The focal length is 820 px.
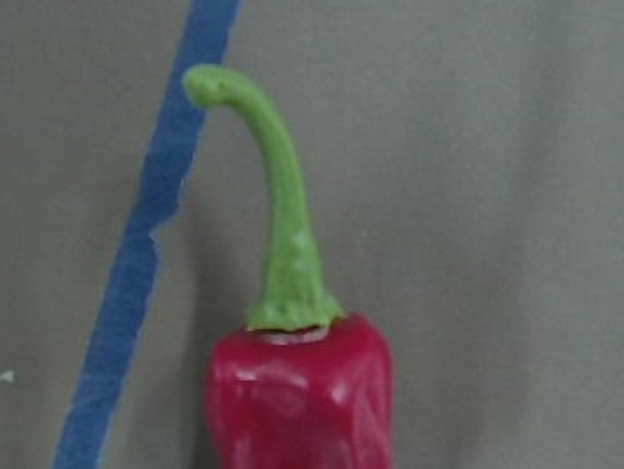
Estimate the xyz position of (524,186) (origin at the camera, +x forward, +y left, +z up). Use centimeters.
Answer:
(17.8, -4.4, 1.0)

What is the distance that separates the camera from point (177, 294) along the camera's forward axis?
173 mm

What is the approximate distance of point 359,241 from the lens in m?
0.18

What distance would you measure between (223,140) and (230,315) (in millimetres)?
37

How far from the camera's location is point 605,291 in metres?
0.18

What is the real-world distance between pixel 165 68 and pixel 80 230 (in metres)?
0.04

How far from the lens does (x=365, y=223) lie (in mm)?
176

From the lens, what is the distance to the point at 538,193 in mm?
178

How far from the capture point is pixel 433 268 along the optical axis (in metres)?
0.18

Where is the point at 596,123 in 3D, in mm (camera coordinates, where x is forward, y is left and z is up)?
(179, -59, 23)

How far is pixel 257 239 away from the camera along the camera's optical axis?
175 millimetres

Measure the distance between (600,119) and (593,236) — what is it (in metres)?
0.03

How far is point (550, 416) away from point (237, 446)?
7.0cm

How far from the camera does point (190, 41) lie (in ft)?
0.56

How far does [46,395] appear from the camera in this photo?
171mm

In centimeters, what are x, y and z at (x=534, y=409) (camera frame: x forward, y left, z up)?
(18.0, -4.7, -3.7)

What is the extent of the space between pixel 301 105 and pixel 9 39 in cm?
6.3
